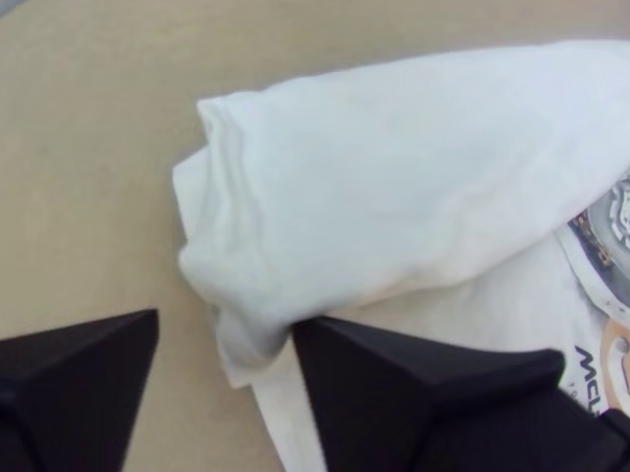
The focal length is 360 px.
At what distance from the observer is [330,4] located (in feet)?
0.644

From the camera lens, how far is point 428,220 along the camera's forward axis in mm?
127

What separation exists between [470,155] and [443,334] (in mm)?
79

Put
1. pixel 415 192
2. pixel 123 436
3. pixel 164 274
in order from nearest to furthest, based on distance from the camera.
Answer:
pixel 123 436 < pixel 415 192 < pixel 164 274

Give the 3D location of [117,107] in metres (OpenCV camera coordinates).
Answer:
(-0.110, -0.075, 0.174)

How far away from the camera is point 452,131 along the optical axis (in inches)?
5.98

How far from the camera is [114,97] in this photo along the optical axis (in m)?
0.175

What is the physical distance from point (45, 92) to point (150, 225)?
0.437 ft

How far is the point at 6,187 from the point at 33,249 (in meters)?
0.052

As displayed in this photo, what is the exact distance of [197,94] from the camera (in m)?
0.177

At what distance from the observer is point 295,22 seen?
191mm

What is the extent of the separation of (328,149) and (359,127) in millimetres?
20

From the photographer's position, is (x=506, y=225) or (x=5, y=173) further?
(x=5, y=173)

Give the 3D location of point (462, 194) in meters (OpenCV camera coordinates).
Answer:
(0.060, -0.016, 0.136)

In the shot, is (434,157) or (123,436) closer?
(123,436)

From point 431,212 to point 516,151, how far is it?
2.68 inches

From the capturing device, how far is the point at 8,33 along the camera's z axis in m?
0.187

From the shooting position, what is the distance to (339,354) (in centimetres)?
8.0

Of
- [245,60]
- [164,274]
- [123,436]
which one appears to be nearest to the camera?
[123,436]

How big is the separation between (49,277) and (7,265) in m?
0.035

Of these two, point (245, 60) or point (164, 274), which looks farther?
point (245, 60)

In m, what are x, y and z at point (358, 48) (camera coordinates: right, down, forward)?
(0.030, -0.107, 0.189)

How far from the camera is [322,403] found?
0.087m
